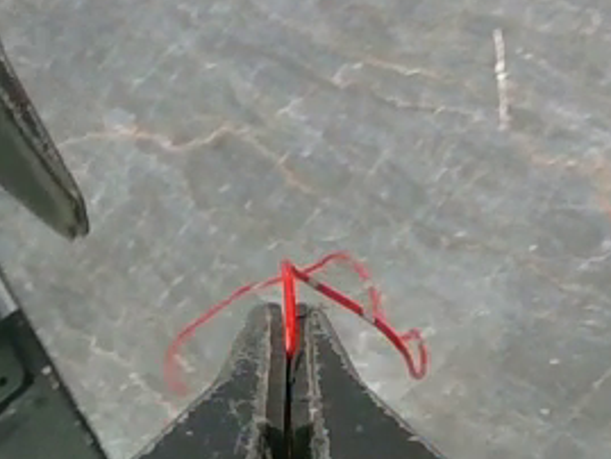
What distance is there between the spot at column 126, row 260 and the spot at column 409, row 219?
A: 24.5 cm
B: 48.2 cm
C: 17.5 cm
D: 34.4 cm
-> C
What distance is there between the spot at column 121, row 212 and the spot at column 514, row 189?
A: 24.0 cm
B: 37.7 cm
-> A
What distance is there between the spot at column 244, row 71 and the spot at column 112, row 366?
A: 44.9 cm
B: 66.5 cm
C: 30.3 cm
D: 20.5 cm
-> D
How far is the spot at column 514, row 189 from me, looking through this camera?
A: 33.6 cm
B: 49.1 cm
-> B
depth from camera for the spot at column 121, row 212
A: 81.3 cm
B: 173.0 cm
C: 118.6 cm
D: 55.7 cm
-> D
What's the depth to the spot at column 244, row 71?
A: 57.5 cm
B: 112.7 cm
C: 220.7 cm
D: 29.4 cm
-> A
